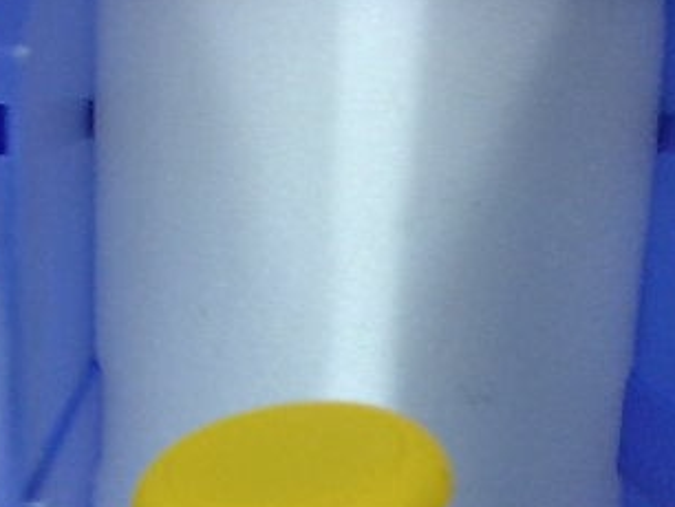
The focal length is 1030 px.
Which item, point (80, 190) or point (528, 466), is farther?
point (528, 466)

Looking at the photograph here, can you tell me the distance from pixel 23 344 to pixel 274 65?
0.135 m

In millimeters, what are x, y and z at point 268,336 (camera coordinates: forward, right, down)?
(324, -22, 26)

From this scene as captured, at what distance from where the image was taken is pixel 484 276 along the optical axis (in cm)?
32.9

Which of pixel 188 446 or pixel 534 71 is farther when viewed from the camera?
pixel 534 71

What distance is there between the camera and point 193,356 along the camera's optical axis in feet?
1.056

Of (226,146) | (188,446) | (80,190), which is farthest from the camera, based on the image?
(226,146)

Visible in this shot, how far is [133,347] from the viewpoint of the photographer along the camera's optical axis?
31.9 cm

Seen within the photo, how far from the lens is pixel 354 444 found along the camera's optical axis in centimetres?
13.9

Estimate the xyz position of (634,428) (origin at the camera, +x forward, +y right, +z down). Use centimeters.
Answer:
(33.2, 9.4, 5.6)

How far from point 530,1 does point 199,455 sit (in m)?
0.224

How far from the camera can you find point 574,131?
1.069 feet

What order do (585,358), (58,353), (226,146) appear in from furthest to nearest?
(585,358) → (226,146) → (58,353)

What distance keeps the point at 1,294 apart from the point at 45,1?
67 mm

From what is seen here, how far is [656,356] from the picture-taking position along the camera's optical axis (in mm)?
323

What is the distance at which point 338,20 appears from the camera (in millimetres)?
315

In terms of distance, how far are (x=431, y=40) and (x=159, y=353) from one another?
5.04 inches

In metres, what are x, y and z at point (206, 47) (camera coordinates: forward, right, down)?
(0.310, -0.040, -0.062)

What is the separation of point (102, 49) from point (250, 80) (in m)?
0.045

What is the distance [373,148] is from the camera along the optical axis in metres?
0.320

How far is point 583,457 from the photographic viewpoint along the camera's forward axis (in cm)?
34.1

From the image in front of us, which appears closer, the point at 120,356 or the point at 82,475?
the point at 82,475

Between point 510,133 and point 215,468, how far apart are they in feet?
0.698
